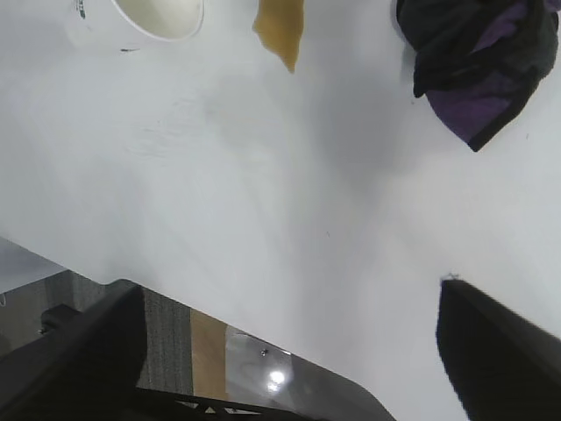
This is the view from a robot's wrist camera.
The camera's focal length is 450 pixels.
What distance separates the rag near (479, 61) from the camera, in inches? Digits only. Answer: 9.6
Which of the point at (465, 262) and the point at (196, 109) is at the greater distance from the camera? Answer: point at (196, 109)
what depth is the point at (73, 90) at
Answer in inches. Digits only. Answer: 20.0
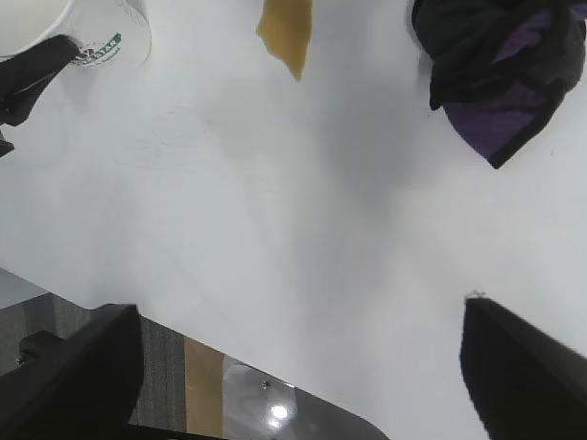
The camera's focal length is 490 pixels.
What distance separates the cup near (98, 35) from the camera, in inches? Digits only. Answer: 15.0
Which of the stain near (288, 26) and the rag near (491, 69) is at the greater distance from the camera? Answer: stain
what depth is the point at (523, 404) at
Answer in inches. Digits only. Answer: 3.7
